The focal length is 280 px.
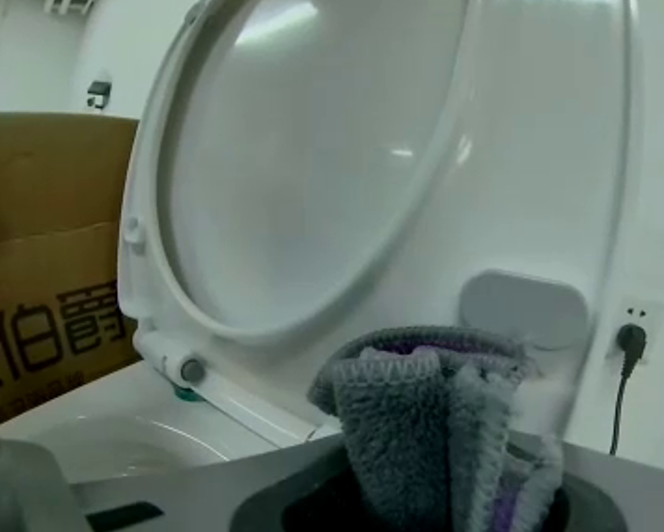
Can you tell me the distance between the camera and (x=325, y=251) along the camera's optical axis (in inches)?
5.49

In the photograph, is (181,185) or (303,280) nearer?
(303,280)

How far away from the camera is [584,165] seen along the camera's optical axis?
0.065 metres

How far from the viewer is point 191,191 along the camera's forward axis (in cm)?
21.8

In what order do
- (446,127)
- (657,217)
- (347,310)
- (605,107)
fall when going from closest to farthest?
1. (605,107)
2. (446,127)
3. (347,310)
4. (657,217)

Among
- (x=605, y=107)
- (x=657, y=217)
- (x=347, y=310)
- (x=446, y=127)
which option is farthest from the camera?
(x=657, y=217)

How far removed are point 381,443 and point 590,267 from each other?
3.34 inches

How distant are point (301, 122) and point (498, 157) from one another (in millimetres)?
105

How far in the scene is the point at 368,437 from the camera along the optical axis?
6.3 centimetres

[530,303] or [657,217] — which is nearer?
[530,303]

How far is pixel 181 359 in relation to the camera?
223mm

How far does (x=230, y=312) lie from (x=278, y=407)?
0.227ft

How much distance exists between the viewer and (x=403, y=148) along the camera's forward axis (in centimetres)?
11.1

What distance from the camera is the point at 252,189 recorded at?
17.3 centimetres

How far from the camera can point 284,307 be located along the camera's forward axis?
0.525ft

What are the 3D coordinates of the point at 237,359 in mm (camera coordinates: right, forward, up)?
(-66, 192, -61)

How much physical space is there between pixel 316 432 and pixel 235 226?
13.0cm

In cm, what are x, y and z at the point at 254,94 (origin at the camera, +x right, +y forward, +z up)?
(-5.5, 17.5, 10.8)

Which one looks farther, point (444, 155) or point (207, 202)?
point (207, 202)

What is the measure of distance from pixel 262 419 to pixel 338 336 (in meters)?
0.078

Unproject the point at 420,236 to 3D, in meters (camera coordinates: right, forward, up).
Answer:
(0.034, 0.107, 0.012)

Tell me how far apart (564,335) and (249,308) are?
169 mm

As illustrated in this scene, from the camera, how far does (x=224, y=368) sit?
202mm
